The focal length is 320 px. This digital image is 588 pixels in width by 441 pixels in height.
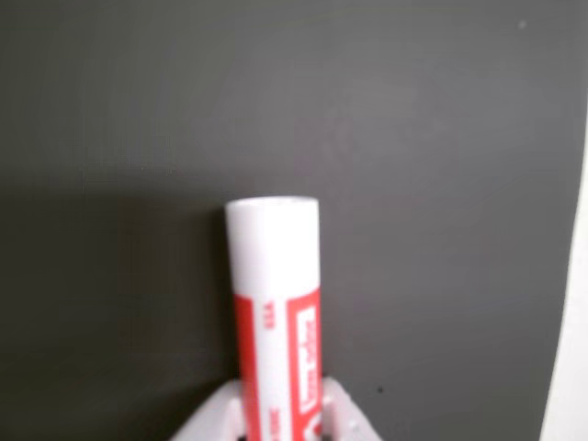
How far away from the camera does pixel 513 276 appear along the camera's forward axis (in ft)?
0.27

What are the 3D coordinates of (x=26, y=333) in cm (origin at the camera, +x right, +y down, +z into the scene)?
(-6.4, 2.6, 7.6)

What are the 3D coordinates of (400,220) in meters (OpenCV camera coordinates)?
(0.026, -0.001, 0.077)

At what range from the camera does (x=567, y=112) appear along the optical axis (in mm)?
74

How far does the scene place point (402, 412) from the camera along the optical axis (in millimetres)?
89

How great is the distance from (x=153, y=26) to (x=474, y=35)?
6.8cm

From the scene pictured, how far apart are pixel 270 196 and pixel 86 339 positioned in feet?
0.19

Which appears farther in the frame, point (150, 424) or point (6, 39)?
point (150, 424)

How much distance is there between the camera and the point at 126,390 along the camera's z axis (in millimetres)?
81

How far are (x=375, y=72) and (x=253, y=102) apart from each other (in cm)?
2.7

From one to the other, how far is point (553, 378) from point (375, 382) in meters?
0.05

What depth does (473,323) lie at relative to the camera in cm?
8.4

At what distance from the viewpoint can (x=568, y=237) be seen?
3.19 inches

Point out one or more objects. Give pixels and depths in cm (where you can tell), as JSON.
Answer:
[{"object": "mat", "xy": [414, 138], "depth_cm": 7.3}, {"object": "red marker", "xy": [275, 311]}]

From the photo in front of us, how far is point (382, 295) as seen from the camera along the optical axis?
0.266 feet

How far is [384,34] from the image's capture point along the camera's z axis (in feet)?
0.22
